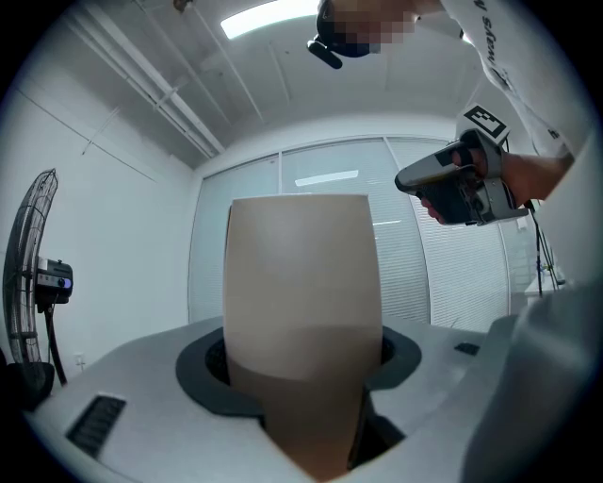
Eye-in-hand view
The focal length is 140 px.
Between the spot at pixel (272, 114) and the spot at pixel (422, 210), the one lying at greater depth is the spot at pixel (272, 114).
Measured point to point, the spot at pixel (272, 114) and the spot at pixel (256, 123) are 0.30 metres apart.
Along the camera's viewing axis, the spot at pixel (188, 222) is 1.54 metres out.
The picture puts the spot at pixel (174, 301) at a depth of 1.22 metres.
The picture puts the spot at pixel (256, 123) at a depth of 1.86 metres.
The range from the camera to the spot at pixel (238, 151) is 1.72 metres.
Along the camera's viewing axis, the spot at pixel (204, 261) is 1.35 metres out.
